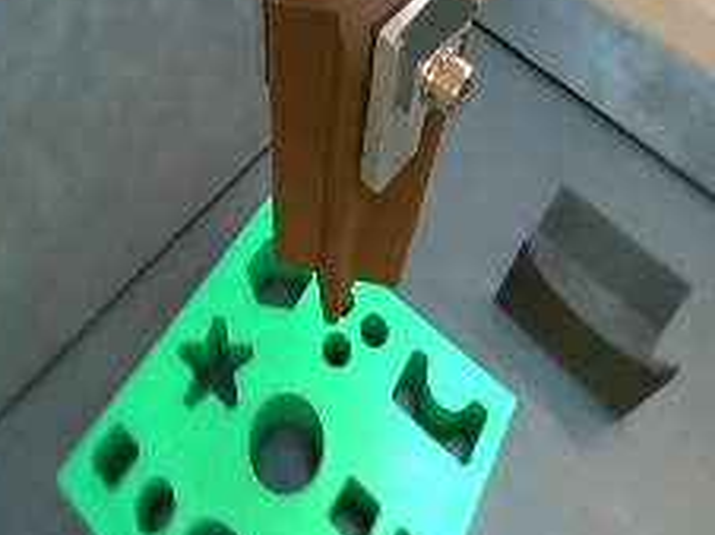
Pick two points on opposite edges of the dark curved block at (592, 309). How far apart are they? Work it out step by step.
Physical size ≈ 11.3 cm
Opposite edges: (554, 356), (643, 249)
Size in the image = √((643 - 554)² + (356 - 249)²) = 139 px
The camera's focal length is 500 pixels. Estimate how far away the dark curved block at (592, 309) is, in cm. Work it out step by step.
Distance from the camera = focal length · physical size / size in the image = 500 · 11.3 / 139 = 40.6 cm
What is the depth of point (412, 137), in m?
0.129
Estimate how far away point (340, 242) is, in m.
0.163
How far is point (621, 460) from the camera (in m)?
0.378
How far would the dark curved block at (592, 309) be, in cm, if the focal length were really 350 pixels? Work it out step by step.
Distance from the camera = focal length · physical size / size in the image = 350 · 11.3 / 139 = 28.5 cm
